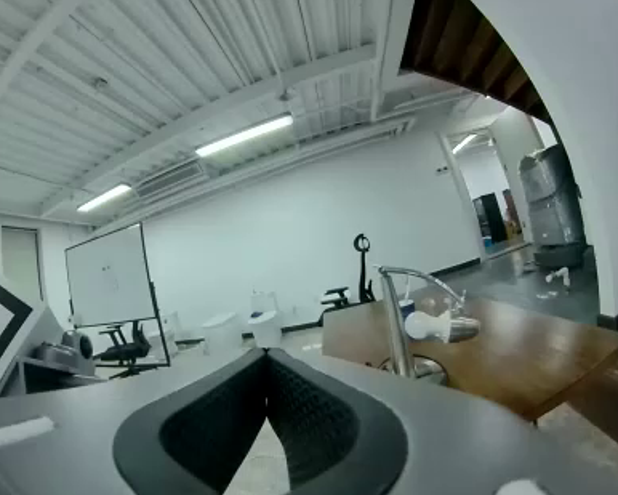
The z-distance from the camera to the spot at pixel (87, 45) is 91.7 cm.
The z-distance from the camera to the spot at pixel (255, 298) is 337.5 cm.
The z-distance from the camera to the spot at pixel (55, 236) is 276.6 cm.
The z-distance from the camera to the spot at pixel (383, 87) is 224.2 cm.
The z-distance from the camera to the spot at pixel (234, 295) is 344.2 cm.
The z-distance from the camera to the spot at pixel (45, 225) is 259.2 cm.
